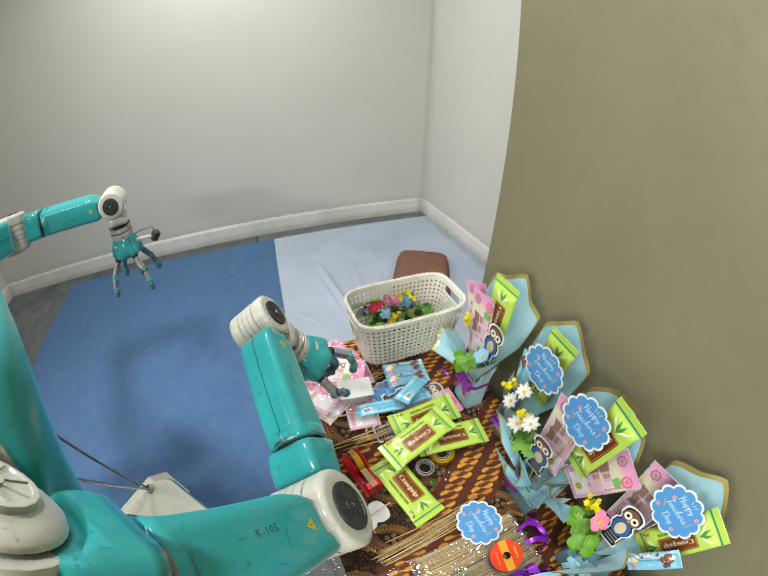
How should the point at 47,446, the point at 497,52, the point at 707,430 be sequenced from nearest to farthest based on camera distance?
the point at 47,446
the point at 707,430
the point at 497,52

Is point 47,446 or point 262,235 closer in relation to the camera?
point 47,446

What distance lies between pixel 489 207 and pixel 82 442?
81.13 inches

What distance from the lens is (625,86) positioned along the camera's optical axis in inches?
12.35

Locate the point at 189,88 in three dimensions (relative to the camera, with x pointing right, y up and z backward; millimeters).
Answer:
(-1027, 1054, -1383)

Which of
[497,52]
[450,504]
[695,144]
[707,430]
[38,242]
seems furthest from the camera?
[38,242]

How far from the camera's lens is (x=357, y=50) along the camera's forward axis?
5.254 feet

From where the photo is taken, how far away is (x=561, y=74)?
40.5 centimetres

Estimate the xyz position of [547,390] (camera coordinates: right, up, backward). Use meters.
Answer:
(0.280, -0.176, -0.521)

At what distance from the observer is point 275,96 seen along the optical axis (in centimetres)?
159.9

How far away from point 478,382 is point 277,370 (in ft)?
1.449

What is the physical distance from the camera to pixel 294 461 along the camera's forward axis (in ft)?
1.080

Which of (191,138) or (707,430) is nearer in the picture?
(707,430)

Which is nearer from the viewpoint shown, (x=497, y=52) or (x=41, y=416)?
(x=41, y=416)

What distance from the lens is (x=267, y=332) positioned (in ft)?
1.441

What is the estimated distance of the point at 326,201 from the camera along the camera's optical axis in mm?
2078

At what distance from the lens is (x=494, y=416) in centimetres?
66.5

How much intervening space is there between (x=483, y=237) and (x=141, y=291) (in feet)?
6.126

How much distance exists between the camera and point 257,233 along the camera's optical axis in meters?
2.002

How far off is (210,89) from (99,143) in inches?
28.07

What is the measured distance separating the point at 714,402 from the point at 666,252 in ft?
0.681

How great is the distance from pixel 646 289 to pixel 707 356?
128 millimetres

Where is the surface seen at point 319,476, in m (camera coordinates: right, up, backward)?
(-0.064, -0.186, -0.298)
